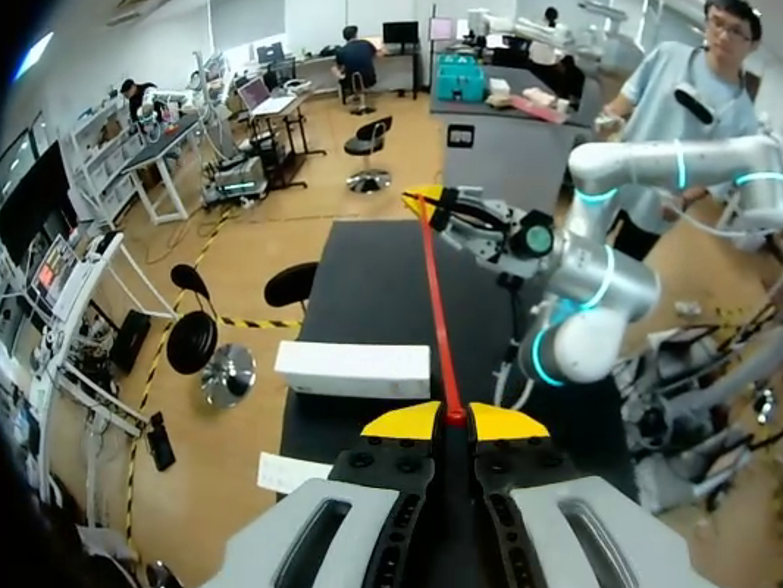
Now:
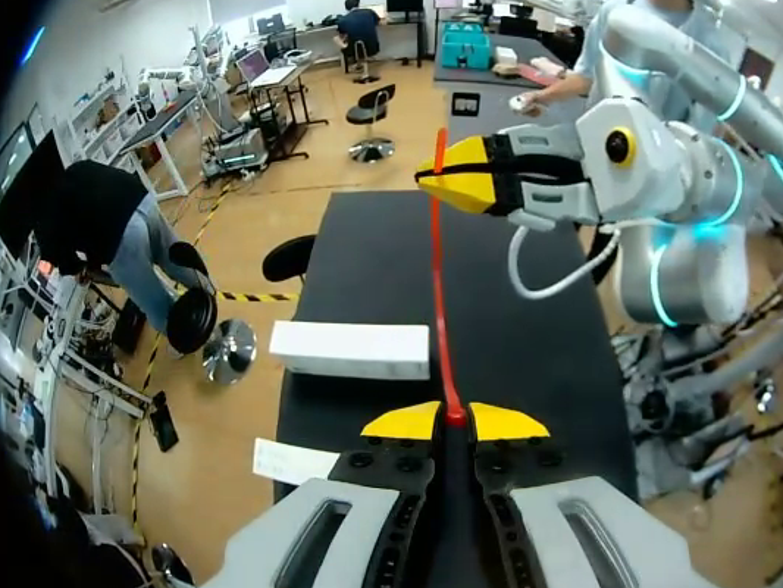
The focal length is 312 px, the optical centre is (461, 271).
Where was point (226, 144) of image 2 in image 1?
[226, 171]
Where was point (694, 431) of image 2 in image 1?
[693, 445]
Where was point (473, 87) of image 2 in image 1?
[468, 119]
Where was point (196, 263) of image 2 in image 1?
[197, 286]
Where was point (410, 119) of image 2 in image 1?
[407, 150]
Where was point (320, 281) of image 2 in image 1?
[323, 306]
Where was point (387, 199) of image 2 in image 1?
[386, 228]
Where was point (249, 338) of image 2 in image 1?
[248, 363]
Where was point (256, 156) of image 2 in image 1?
[255, 184]
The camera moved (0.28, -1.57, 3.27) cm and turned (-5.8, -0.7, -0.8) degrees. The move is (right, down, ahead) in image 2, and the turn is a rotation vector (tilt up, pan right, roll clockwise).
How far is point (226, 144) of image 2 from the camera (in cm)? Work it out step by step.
In image 1: (226, 171)
Lens distortion: too large to triangulate
Depth by eye ≈ 188.6 cm
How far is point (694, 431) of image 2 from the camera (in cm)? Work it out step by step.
In image 1: (693, 445)
Lens distortion: too large to triangulate
Depth by eye ≈ 88.0 cm
